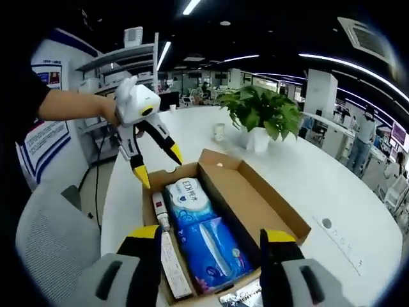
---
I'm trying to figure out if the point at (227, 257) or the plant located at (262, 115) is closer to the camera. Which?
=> the point at (227, 257)
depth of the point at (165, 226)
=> approximately 10.4 inches
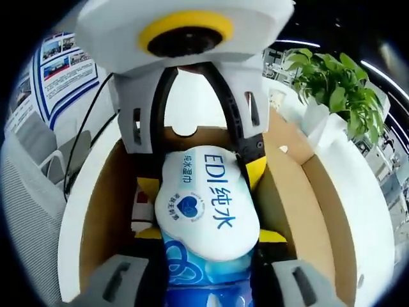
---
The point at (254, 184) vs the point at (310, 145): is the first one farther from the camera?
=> nope
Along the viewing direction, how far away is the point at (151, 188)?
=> approximately 4.2 inches
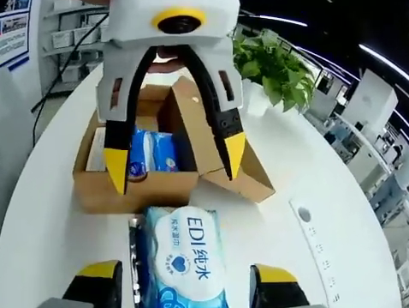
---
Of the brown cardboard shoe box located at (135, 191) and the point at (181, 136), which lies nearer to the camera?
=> the brown cardboard shoe box located at (135, 191)
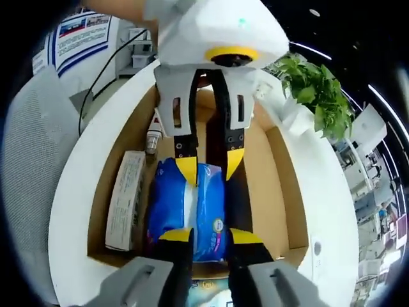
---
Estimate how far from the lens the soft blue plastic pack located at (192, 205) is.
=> approximately 5.6 inches
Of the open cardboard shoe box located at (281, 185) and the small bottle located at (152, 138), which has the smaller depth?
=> the small bottle
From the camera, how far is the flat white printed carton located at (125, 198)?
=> approximately 4.6 inches
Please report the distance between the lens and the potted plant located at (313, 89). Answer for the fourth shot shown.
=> approximately 10.7 inches
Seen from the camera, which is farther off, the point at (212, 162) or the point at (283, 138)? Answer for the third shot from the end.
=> the point at (283, 138)
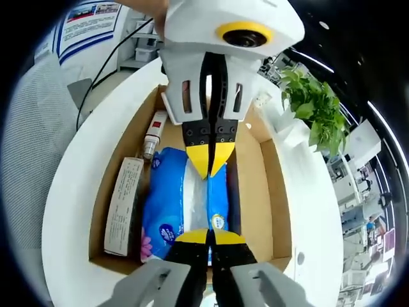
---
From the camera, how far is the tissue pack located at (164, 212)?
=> approximately 4.5 inches
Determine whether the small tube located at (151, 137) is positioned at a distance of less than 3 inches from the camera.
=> nope
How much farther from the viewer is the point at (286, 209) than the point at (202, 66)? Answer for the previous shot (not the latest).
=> approximately 5.9 inches
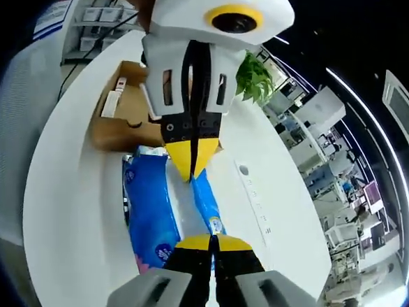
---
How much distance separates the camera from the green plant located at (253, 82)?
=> approximately 22.7 inches
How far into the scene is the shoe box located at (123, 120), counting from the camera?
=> approximately 8.7 inches
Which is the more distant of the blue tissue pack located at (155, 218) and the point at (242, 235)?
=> the point at (242, 235)
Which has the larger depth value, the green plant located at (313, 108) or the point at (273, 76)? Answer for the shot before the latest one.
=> the point at (273, 76)
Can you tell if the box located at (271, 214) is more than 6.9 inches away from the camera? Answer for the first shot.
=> yep
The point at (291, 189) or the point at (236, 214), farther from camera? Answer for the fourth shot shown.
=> the point at (291, 189)
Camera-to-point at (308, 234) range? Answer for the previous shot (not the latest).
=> approximately 11.9 inches
